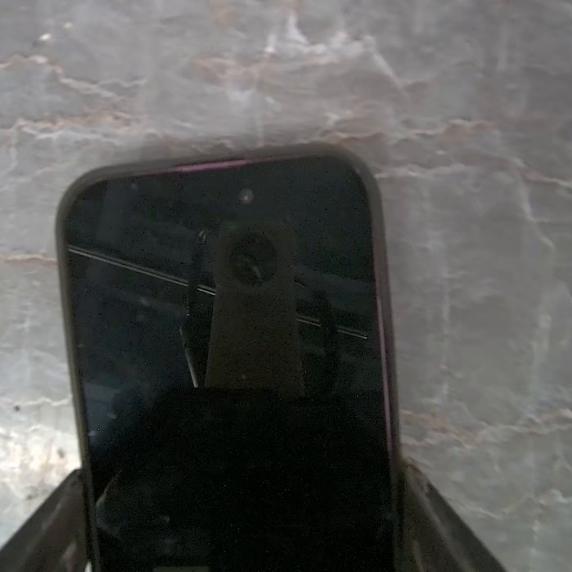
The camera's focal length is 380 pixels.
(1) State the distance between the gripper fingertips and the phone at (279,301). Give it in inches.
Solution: 1.8 in
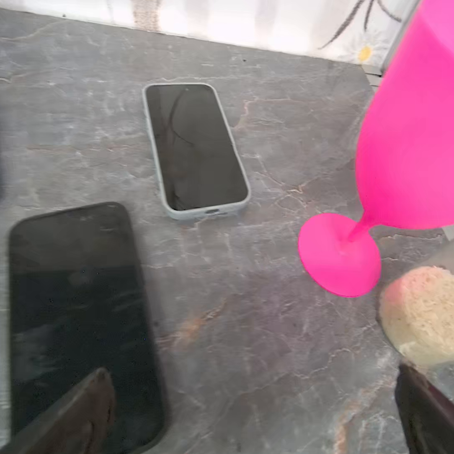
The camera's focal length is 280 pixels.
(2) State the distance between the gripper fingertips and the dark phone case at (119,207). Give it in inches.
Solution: 6.4 in
